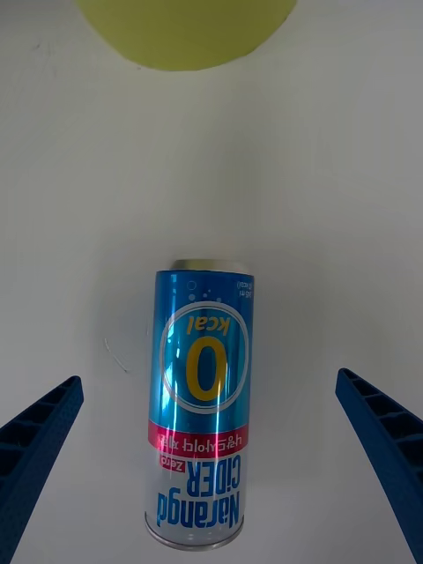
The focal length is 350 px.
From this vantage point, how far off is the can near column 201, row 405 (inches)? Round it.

6 in

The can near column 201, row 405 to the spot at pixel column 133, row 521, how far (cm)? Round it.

11 cm

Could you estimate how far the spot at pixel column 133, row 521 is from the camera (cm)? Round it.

21 cm

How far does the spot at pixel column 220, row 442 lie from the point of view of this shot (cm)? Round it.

16 cm

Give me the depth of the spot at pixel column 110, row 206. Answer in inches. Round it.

9 in

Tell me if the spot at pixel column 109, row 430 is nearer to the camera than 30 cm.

Yes

